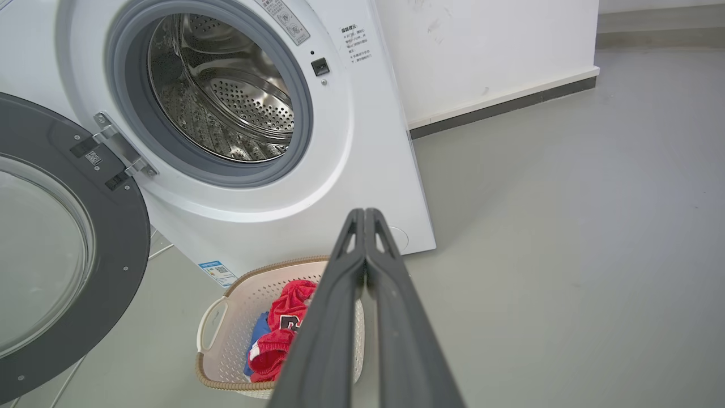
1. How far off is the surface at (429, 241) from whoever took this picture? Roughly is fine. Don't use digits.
Sixty-four centimetres.
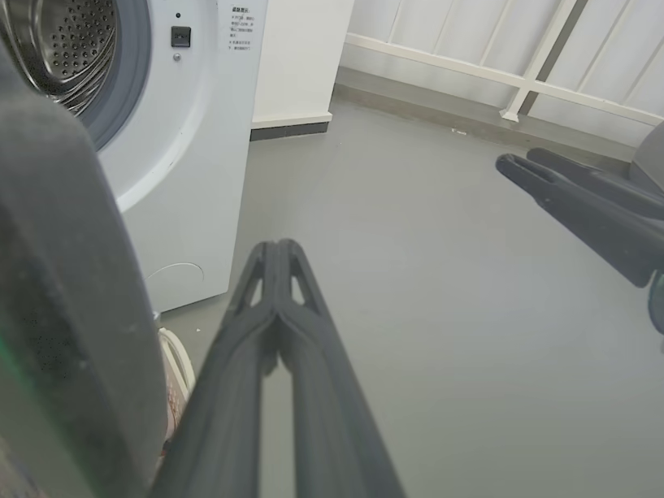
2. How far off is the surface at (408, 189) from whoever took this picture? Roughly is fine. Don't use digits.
One hundred twenty-five centimetres.
